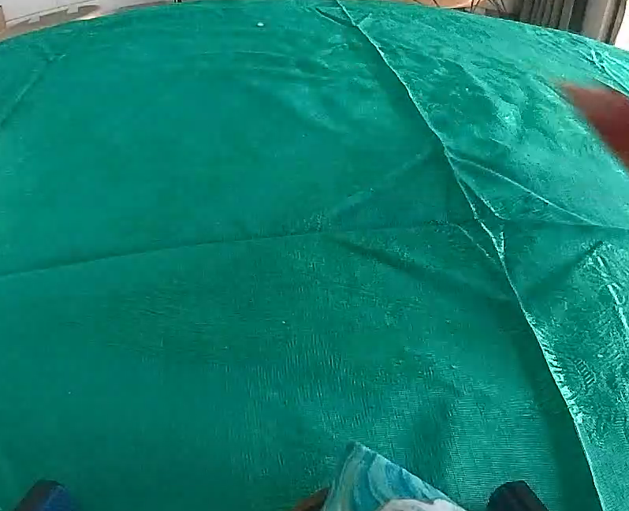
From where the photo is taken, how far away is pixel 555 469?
118mm

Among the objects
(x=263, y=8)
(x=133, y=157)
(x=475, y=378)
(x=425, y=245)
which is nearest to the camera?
(x=475, y=378)

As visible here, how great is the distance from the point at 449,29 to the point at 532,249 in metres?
0.28

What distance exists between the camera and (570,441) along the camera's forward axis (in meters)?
0.12

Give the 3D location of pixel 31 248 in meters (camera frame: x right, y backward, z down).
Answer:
(-0.108, -0.165, -0.007)

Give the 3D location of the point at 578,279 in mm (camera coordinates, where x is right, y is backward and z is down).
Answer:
(105, -174, 5)

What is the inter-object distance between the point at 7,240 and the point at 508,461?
0.20m

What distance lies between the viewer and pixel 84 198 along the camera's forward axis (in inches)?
7.36

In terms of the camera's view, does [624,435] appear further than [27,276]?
No

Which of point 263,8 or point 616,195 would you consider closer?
point 616,195

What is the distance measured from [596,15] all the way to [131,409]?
2687 mm

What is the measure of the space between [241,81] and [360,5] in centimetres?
21.3

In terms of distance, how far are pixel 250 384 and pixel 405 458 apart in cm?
4.8

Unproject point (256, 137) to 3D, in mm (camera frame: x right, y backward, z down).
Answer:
(-26, -217, -54)

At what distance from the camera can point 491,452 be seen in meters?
0.12

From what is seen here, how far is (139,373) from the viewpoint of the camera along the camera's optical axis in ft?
0.43

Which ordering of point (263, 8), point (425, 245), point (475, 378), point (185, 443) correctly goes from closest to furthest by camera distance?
point (185, 443) → point (475, 378) → point (425, 245) → point (263, 8)

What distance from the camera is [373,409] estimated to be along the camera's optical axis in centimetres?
12.9

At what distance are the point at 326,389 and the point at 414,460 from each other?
0.104 ft

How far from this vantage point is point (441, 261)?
17.2cm

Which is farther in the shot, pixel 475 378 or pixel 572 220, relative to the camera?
pixel 572 220

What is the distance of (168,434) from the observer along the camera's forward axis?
0.388 feet

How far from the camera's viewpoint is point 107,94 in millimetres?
257
